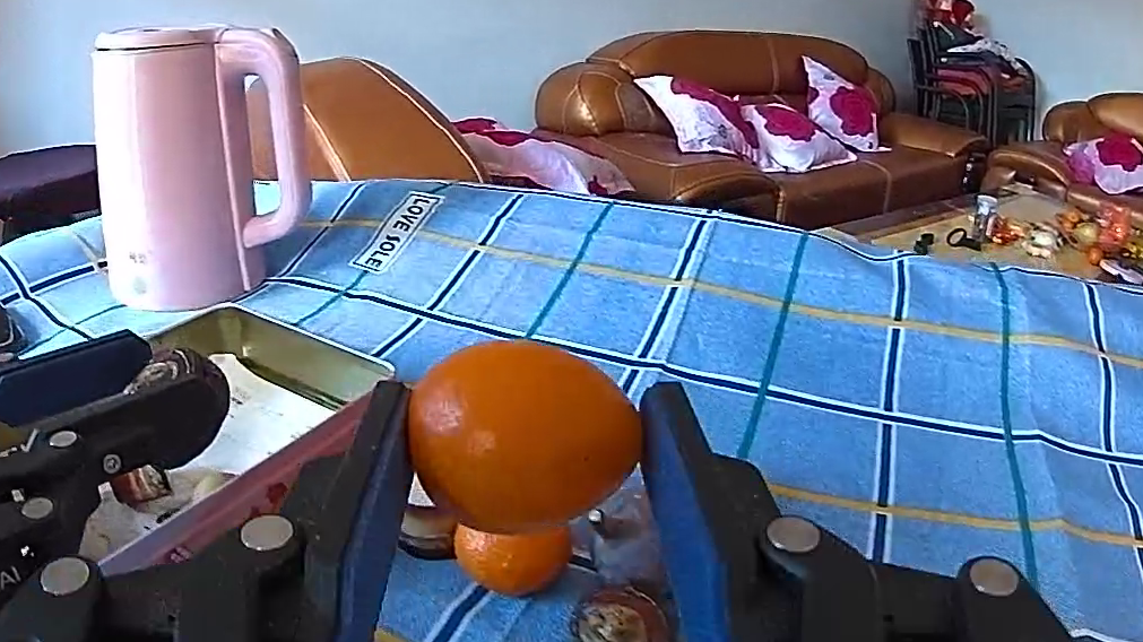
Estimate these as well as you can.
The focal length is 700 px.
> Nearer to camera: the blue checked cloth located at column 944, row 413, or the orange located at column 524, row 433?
The orange.
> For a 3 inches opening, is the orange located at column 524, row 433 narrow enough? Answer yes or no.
Yes.
